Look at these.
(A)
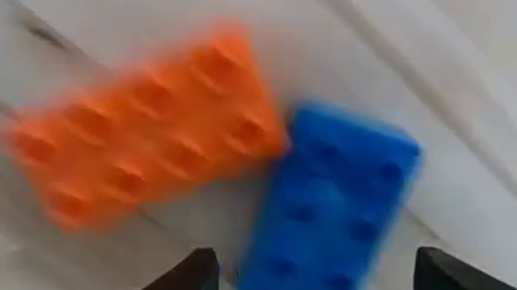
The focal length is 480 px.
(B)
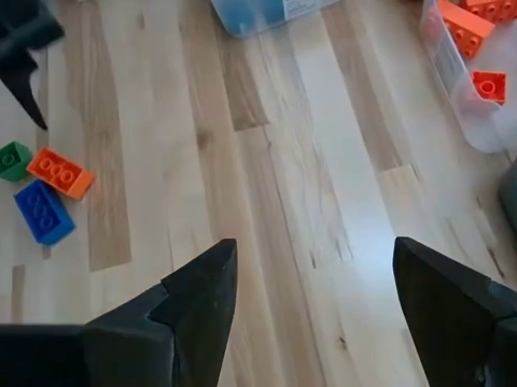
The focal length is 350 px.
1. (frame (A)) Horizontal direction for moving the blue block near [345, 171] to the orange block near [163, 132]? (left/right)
Left
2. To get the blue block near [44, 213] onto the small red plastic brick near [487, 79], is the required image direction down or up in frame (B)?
Up
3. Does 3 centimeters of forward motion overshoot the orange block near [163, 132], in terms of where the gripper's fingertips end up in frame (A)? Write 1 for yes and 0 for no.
1
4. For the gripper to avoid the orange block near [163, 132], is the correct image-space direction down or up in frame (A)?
Down
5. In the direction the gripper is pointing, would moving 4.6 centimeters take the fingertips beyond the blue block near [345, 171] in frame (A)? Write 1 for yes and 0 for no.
1
